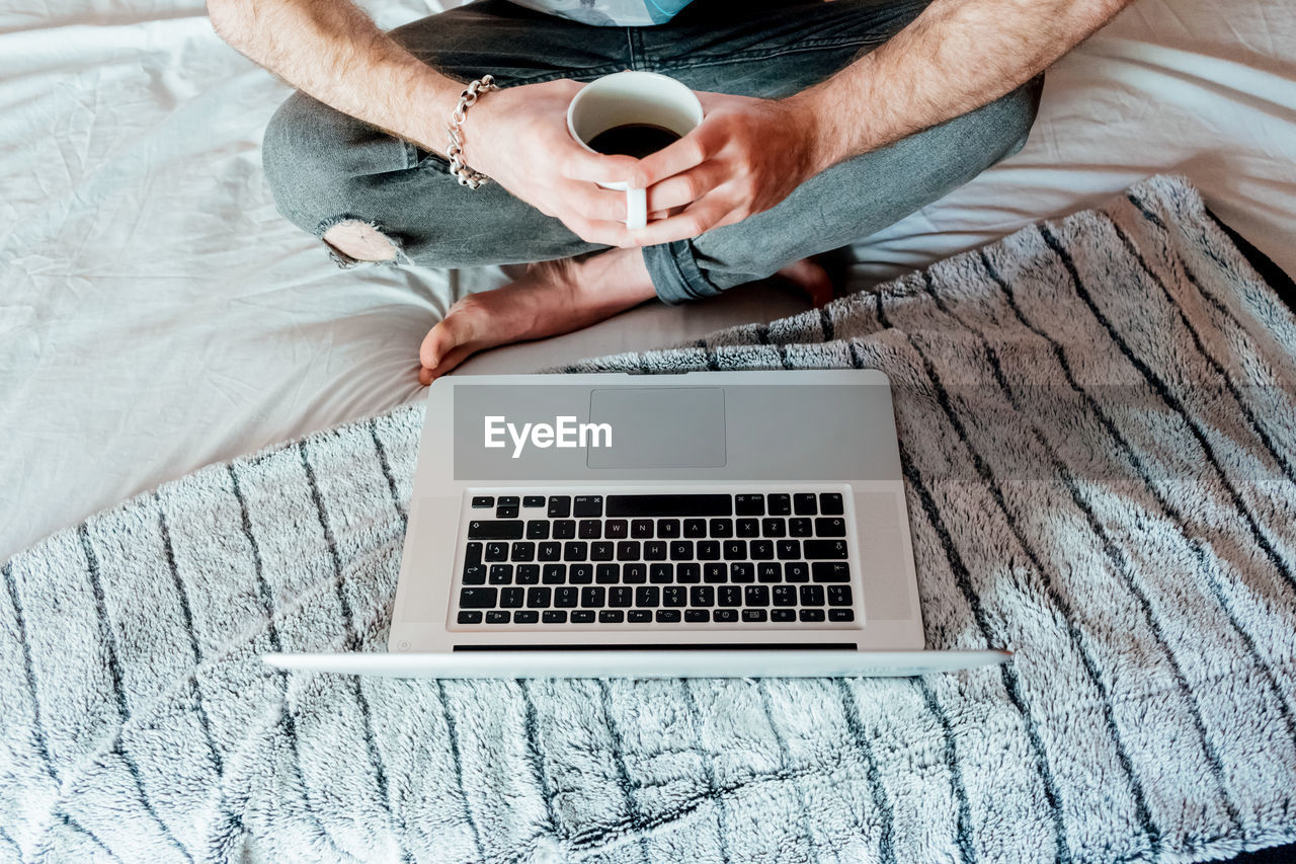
In reality, the white coffee mug is 9 centimetres wide.
Measured along its longest side, the silver chain bracelet is about 8 centimetres.
As the crow flies, the silver laptop located at column 655, row 531 to the keyboard key located at column 670, row 504 is 2 centimetres.
In the depth comparison of the white coffee mug and the silver chain bracelet, the closer one is the white coffee mug.
